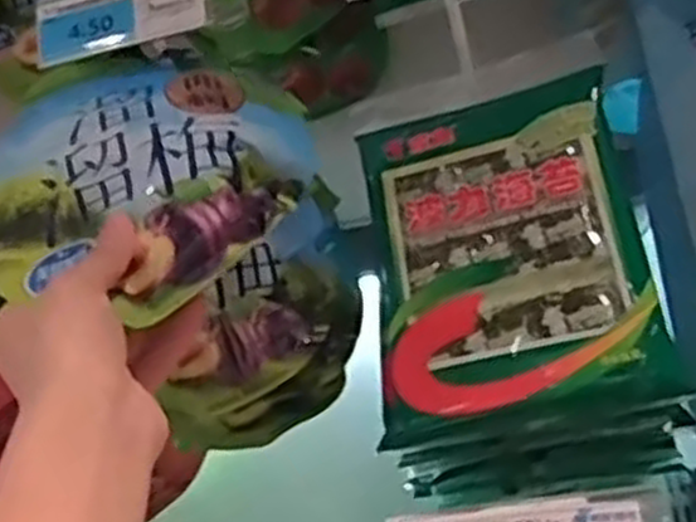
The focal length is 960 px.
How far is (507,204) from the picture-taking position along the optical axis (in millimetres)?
506

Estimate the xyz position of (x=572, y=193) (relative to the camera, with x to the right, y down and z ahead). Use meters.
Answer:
(0.115, -0.035, 0.496)

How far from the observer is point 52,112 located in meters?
0.469

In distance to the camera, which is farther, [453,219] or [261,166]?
[453,219]

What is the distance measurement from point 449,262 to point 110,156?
0.182m

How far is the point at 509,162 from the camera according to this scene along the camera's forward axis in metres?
0.516

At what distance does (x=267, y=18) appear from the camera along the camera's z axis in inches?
28.17

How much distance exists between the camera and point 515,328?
474 millimetres

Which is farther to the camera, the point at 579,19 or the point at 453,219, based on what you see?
the point at 579,19

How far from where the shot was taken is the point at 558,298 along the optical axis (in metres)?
0.473

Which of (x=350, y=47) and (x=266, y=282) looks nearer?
(x=266, y=282)

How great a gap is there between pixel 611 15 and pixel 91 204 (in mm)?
434

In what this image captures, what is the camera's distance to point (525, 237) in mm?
495

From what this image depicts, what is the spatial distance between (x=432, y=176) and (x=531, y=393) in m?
0.133

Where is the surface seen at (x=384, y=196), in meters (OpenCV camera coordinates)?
(0.020, -0.036, 0.534)

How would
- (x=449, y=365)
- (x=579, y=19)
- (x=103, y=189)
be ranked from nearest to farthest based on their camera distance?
(x=103, y=189), (x=449, y=365), (x=579, y=19)

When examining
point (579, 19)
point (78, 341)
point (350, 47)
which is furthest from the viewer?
point (350, 47)

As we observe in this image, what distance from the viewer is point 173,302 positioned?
0.391 metres

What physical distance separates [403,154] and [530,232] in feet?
0.299

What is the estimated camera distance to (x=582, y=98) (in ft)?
1.702

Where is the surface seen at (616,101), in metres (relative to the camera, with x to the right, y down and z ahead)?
(0.200, -0.120, 0.718)

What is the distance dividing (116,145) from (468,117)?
0.203 m

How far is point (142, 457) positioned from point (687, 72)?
1.285 ft
